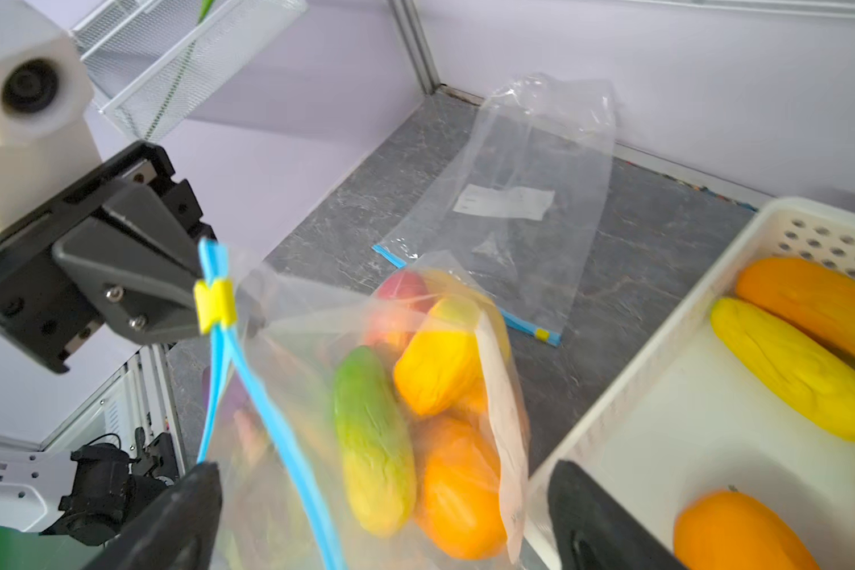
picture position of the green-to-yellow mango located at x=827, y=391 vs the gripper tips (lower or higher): Higher.
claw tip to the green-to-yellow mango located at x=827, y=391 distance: 366 mm.
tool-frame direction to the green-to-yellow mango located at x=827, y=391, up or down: Down.
